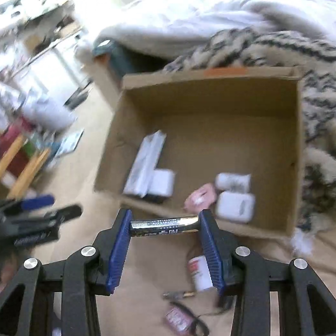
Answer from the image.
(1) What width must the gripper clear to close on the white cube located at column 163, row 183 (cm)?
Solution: 3.8 centimeters wide.
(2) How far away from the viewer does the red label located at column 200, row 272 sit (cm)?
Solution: I'd estimate 22.8 centimeters.
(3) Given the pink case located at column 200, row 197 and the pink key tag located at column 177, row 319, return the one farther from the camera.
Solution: It would be the pink case.
